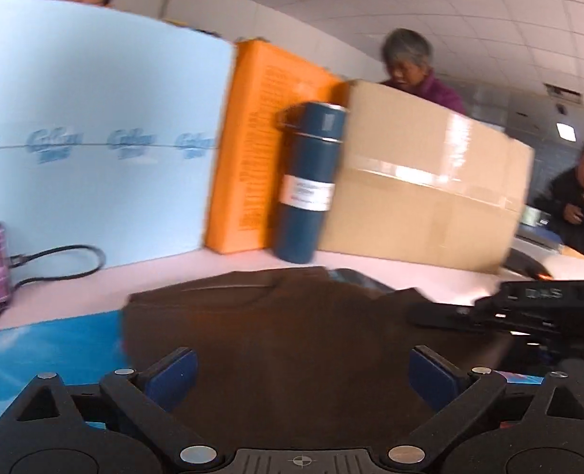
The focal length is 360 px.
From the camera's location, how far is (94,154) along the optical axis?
0.31 meters

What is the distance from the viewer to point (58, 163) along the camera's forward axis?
281 mm

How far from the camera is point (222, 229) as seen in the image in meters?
0.47

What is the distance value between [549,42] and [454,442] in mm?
4096

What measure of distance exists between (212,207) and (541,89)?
17.628 ft

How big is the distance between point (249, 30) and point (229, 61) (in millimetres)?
4331

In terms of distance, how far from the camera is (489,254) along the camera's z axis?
645 mm

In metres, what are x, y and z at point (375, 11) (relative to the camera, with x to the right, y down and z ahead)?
(0.931, -2.648, 3.447)

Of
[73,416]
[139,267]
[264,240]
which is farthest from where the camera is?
[264,240]

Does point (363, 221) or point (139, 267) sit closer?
point (139, 267)

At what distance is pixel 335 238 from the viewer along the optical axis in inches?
22.47

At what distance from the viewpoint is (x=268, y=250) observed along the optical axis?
530 mm

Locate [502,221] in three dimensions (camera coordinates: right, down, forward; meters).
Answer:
(0.420, -0.038, 0.625)

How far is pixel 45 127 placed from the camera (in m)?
0.26

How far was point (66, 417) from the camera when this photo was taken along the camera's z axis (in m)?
0.06

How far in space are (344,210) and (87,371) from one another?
0.44m

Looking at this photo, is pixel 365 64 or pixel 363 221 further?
pixel 365 64

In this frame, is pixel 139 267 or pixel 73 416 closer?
pixel 73 416

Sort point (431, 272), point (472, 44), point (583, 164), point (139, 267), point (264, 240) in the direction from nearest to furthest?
1. point (139, 267)
2. point (264, 240)
3. point (431, 272)
4. point (583, 164)
5. point (472, 44)

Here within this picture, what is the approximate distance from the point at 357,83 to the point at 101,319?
1.533 feet

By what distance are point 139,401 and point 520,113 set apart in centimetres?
648.5

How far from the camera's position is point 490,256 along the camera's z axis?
649mm

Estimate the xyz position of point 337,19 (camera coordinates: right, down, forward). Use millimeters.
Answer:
(561, -2864, 3997)
